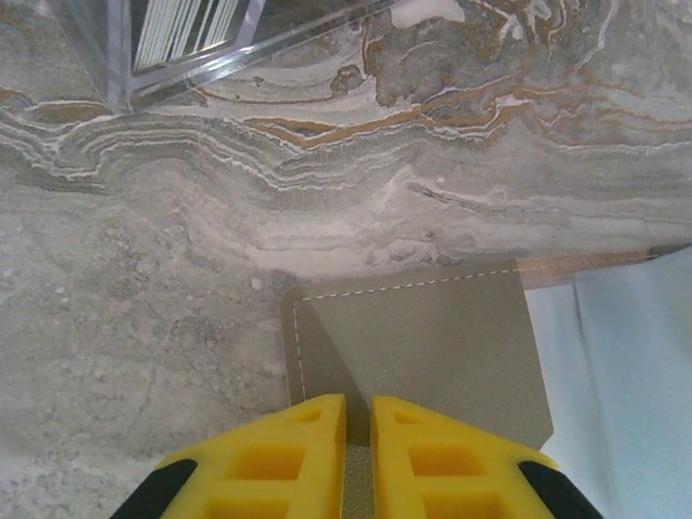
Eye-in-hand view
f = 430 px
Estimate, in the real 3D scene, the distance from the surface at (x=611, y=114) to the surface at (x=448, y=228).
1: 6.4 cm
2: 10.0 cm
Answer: 1
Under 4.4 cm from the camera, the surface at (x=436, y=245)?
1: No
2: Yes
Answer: 1
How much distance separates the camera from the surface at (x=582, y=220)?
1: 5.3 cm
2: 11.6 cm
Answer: 2
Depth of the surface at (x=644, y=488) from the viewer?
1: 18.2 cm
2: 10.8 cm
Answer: 2
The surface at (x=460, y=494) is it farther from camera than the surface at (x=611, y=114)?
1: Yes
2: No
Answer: 2
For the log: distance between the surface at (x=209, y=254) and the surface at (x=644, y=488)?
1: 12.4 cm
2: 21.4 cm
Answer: 1
